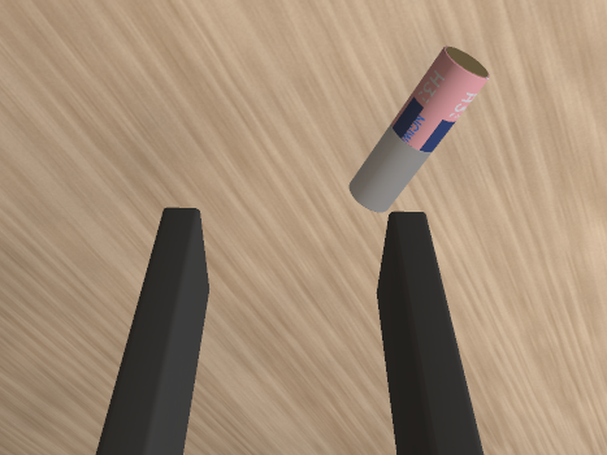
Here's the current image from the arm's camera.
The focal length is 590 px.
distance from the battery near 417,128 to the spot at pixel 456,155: 3 cm.
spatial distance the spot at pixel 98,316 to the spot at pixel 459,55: 17 cm.
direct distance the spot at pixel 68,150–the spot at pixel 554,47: 15 cm.
